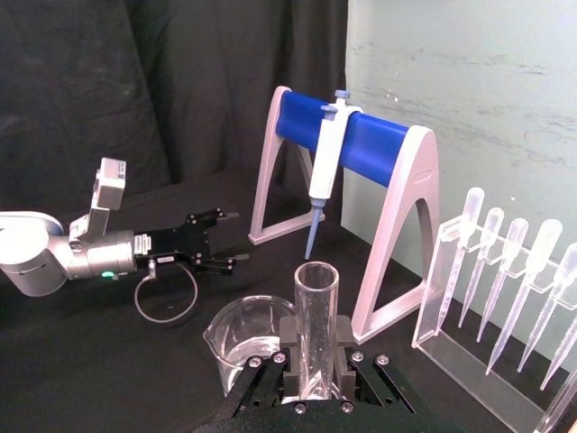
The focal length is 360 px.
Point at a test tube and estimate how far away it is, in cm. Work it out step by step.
Location: (315, 277)
Opposite edges: (297, 330), (335, 330)
Size in the image = 335 - 297 = 38 px
Actual size: about 1.5 cm
Distance = focal length * actual size / size in the image = 360 * 1.5 / 38 = 14.2 cm
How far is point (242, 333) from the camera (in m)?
0.40
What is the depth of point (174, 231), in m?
0.50
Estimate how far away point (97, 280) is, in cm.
59.4
